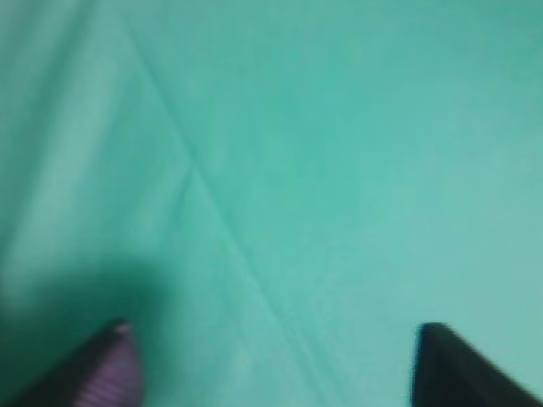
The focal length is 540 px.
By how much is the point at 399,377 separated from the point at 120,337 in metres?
0.15

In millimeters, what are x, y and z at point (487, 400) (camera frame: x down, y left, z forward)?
(30, -33, 83)

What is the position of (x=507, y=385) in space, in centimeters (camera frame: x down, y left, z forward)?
(3.0, -3.8, 8.9)

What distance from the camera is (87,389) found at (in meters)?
0.09

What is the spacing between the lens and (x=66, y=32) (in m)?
0.36

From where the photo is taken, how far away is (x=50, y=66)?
0.35 metres

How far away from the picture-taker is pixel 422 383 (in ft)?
0.36

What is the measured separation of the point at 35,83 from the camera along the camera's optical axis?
1.125 ft

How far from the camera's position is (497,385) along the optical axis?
3.48 inches

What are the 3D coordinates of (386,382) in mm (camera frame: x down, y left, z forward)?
(73, -47, 223)

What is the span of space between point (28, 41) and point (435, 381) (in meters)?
0.36

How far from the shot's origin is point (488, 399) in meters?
0.08

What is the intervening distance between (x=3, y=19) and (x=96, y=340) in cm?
35.6

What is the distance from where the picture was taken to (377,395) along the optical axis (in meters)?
0.22

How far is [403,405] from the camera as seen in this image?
22.0cm
